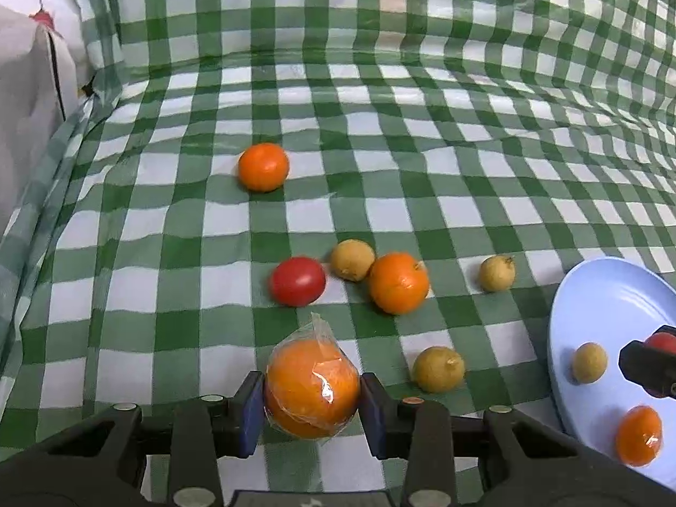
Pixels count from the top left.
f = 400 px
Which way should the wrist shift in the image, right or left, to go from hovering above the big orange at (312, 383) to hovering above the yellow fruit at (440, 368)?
Right
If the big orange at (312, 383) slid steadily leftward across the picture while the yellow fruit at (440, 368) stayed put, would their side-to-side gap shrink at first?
No
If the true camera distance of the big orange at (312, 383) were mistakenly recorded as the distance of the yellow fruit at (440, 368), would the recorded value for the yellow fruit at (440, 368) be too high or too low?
Too low
